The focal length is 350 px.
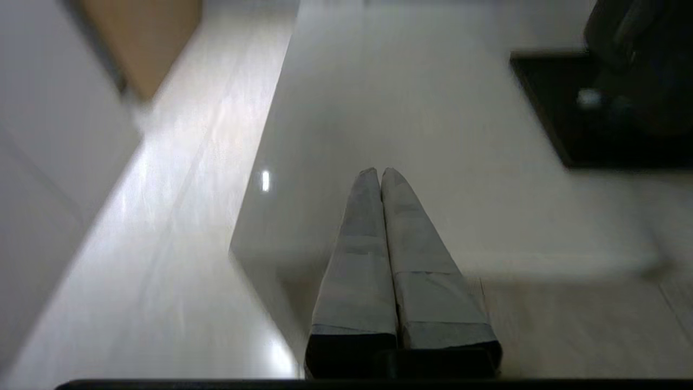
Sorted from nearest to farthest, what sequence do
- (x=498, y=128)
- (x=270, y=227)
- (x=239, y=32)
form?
(x=270, y=227)
(x=498, y=128)
(x=239, y=32)

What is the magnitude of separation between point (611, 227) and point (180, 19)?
275.4 centimetres

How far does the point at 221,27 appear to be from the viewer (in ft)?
8.69

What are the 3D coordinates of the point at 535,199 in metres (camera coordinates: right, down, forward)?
(0.214, 0.000, 0.400)

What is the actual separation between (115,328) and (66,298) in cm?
25.8

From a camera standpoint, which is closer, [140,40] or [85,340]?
[85,340]

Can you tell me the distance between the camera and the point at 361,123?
0.50 metres

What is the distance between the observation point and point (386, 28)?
2.192 ft

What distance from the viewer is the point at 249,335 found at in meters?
1.16

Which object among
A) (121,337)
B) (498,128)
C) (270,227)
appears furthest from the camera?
(121,337)

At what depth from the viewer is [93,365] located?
1131 mm

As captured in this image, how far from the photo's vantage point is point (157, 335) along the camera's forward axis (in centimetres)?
117.7

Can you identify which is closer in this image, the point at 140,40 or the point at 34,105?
the point at 34,105

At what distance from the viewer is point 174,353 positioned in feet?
3.72

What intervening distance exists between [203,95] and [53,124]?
86.1cm

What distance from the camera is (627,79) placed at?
1.242 feet

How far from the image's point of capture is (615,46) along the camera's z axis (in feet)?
1.16

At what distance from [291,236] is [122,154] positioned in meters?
1.64

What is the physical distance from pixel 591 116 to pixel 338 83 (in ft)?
1.16

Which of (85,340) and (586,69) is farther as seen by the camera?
(85,340)

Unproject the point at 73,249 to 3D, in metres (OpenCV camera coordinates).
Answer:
(-1.096, 0.204, 1.399)

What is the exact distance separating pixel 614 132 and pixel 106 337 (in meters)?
1.48

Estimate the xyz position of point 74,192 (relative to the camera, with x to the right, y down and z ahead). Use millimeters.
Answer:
(-1096, -29, 1404)
